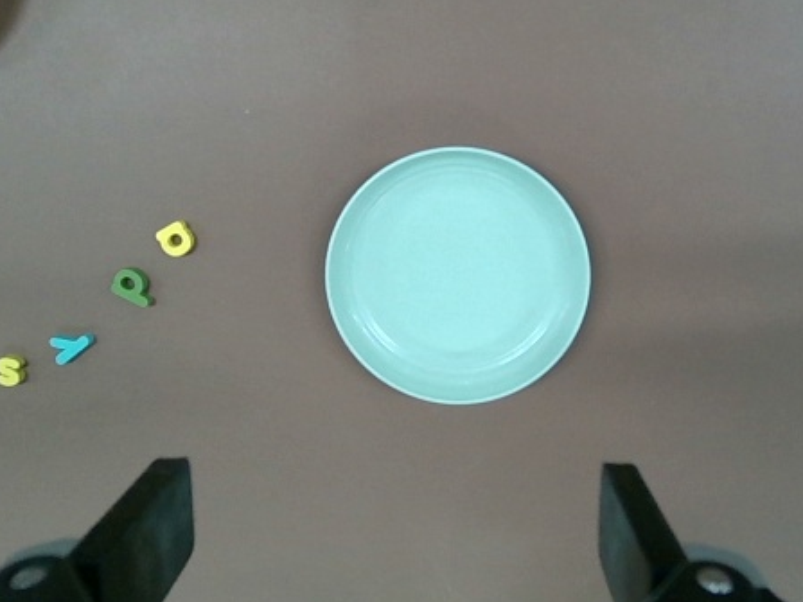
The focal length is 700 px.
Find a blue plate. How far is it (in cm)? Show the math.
Position in the image: (457, 272)
Opposite edges: (366, 183), (550, 367)
Size in the image = sqrt((550 - 366)^2 + (367 - 183)^2) = 260 px
Real size ≈ 19.8 cm
Depth = focal length * real size / size in the image = 700 * 19.8 / 260 = 53.3 cm
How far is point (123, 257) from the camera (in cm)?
55.6
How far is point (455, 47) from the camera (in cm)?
51.9
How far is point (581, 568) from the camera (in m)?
0.585
